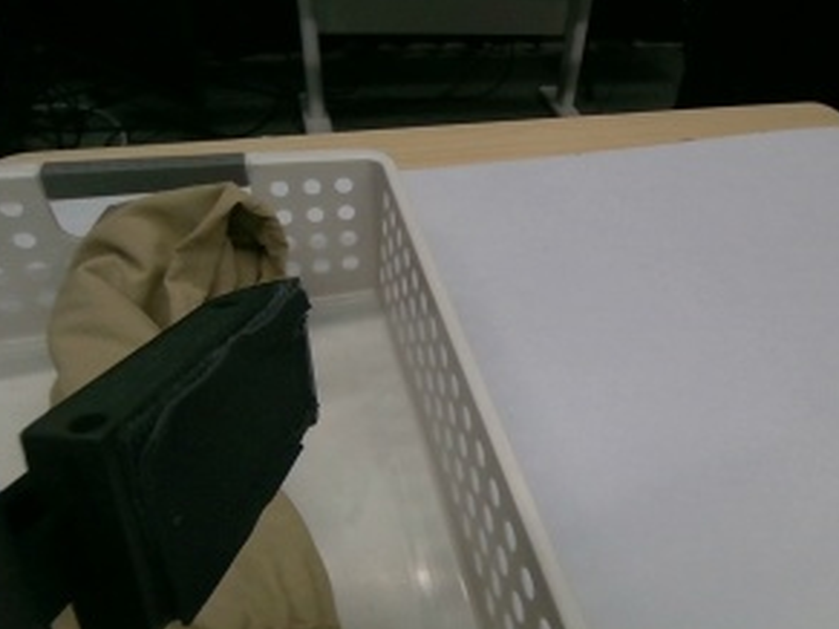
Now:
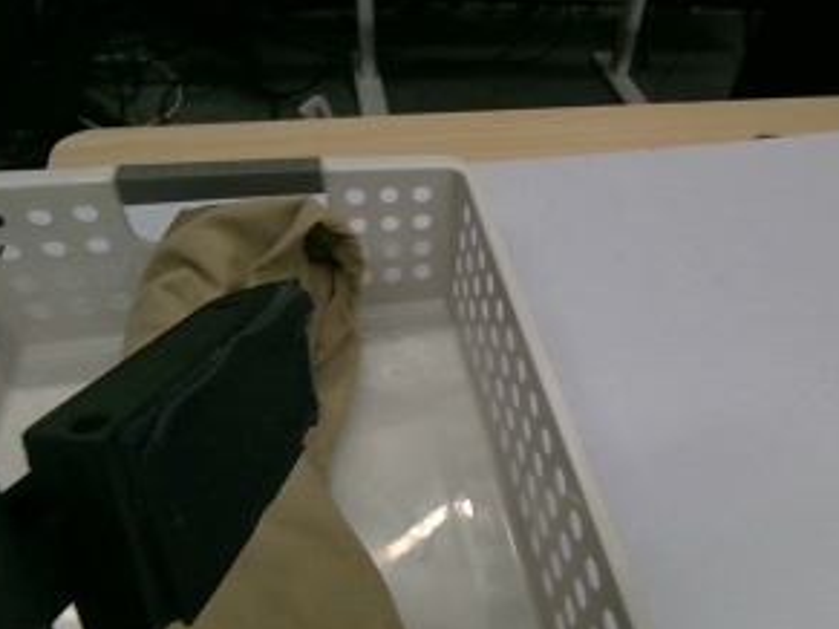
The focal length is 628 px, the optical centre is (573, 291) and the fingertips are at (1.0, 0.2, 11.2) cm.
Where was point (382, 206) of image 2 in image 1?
[306, 198]
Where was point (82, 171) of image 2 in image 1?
[7, 168]
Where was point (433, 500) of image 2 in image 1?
[371, 499]
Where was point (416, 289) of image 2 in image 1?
[345, 281]
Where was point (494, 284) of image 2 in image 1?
[416, 271]
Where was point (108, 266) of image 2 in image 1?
[34, 261]
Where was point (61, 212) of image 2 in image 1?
out of view
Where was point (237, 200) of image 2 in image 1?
[163, 192]
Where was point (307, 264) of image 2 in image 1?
[231, 249]
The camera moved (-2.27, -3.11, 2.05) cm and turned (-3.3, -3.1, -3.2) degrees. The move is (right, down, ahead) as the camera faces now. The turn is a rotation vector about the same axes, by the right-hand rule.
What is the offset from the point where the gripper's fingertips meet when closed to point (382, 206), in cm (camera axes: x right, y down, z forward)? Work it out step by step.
In image 1: (306, 198)
Lens distortion: small
Corrected for the turn = (306, 198) rotated by (3.3, 3.1, 3.2) degrees = (349, 149)
Parallax in y = 149 - 206 = -57 px
Pixels from centre = 149 - 291 = -142 px
Depth = (focal length * move down - pixels from centre * move ahead) / parallax = (628 * (-3.11) - (-142) * 2.05) / (-57) = (-1953.08 - (-291.1)) / (-57) = -1661.98 / (-57) = 29.2 cm
Right of the camera = (x - centre x) * depth / focal length = (382 - 573) * 29.2 / 628 = -8.9 cm
Down from the camera = (y - centre y) * depth / focal length = (206 - 291) * 29.2 / 628 = -4.0 cm
From the fingertips = (right, down, depth) - fingertips = (-8.9, -4.0, 29.2) - (1.0, 0.2, 11.2) = (-9.9, -4.2, 18.0) cm
Would closing now pinch that exact spot? no
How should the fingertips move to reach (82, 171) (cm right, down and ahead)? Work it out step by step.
In image 1: (7, 168)
Lens distortion: small
Corrected for the turn = (7, 168) rotated by (3.3, 3.1, 3.2) degrees = (67, 107)
Parallax in y = 107 - 171 = -64 px
Pixels from centre = 107 - 291 = -184 px
Depth = (focal length * move down - pixels from centre * move ahead) / parallax = (628 * (-3.11) - (-184) * 2.05) / (-64) = (-1953.08 - (-377.2)) / (-64) = -1575.88 / (-64) = 24.6 cm
Right of the camera: about -19.5 cm
Down from the camera: about -4.7 cm
From the fingertips = (right, down, depth) - fingertips = (-19.5, -4.7, 24.6) - (1.0, 0.2, 11.2) = (-20.5, -4.9, 13.4) cm
Would closing now pinch that exact spot? no
